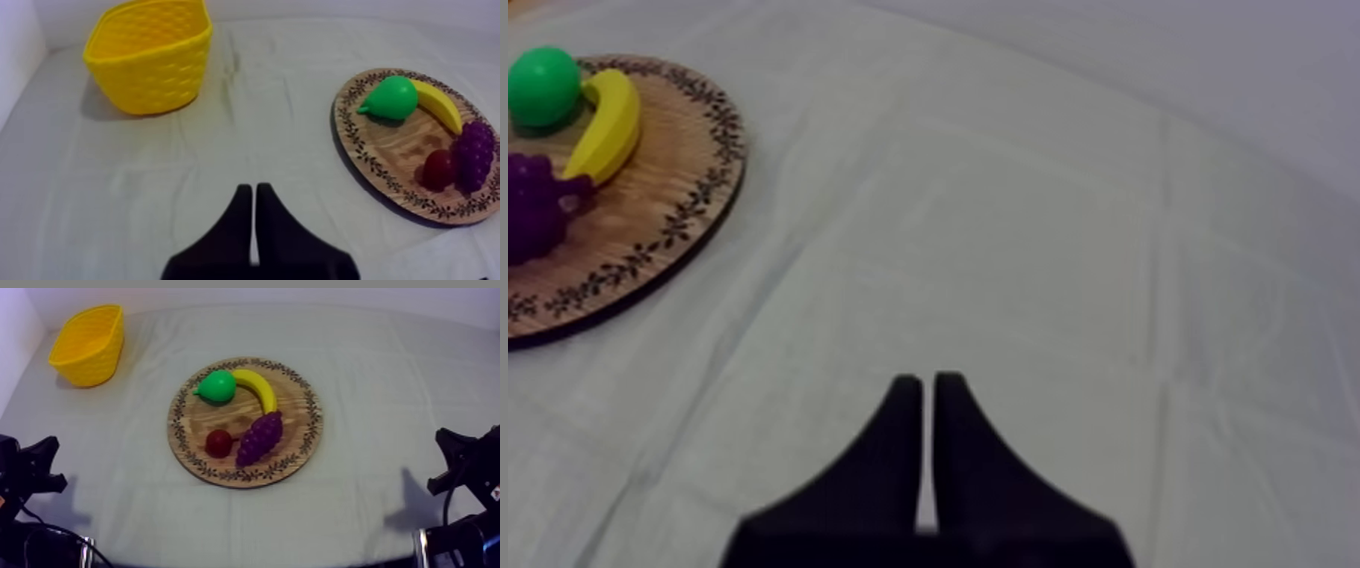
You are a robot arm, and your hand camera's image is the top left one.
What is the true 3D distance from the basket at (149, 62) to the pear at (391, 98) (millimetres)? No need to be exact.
The basket at (149, 62) and the pear at (391, 98) sit about 339 millimeters from each other.
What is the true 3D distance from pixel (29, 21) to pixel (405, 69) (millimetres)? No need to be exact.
Pixel (29, 21) and pixel (405, 69) sit about 851 millimeters from each other.
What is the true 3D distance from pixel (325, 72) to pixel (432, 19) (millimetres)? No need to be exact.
Pixel (325, 72) and pixel (432, 19) sit about 517 millimeters from each other.
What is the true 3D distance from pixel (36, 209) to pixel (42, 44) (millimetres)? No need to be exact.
Pixel (36, 209) and pixel (42, 44) sit about 479 millimeters from each other.
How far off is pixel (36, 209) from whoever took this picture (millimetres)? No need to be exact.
In camera coordinates, pixel (36, 209) has a depth of 313 millimeters.
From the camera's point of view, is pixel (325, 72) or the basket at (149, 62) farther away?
Of the basket at (149, 62) and pixel (325, 72), the camera is farther from pixel (325, 72).
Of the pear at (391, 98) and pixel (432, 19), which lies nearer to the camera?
Of the pear at (391, 98) and pixel (432, 19), the shallower in depth is the pear at (391, 98).
